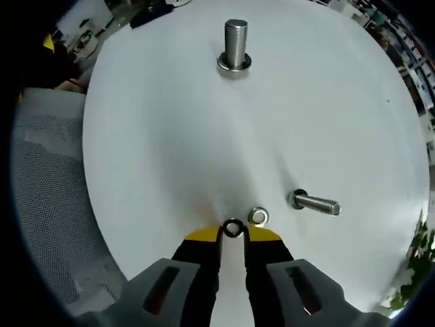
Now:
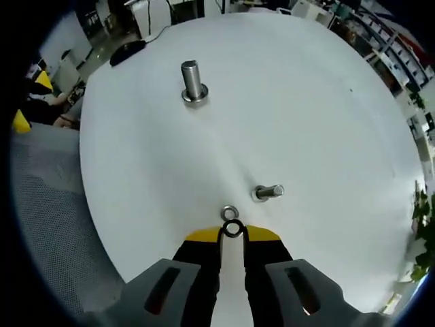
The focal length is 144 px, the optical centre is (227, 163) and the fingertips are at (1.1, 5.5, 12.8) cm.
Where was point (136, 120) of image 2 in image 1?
[155, 85]
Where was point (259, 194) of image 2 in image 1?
[298, 201]
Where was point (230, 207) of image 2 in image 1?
[261, 210]
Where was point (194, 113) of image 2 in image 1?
[229, 85]
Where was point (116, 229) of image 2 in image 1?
[115, 216]
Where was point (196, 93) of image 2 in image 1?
[236, 61]
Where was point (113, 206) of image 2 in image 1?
[114, 188]
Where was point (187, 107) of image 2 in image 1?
[222, 77]
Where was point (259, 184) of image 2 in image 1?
[298, 189]
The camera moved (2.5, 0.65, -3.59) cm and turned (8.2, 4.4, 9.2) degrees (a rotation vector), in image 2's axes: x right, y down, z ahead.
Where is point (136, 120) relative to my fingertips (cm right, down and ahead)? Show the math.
Same point in image 1: (155, 85)
Lens distortion: too large to triangulate
Depth by eye: about 17.8 cm
Right of the camera: about -13.6 cm
Down from the camera: about -6.4 cm
Offset = (right, down, depth) - fingertips = (-13.6, -6.4, 17.8) - (1.1, 5.5, 12.8) = (-14.7, -11.9, 5.0) cm
Between the fingers? no
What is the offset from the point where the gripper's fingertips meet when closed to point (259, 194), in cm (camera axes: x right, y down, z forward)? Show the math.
Same point in image 1: (298, 201)
Lens distortion: too large to triangulate
Depth by eye: about 14.8 cm
Right of the camera: about 3.4 cm
Down from the camera: about 3.3 cm
Offset = (right, down, depth) - fingertips = (3.4, 3.3, 14.8) - (1.1, 5.5, 12.8) = (2.3, -2.2, 2.0) cm
Between the fingers? no
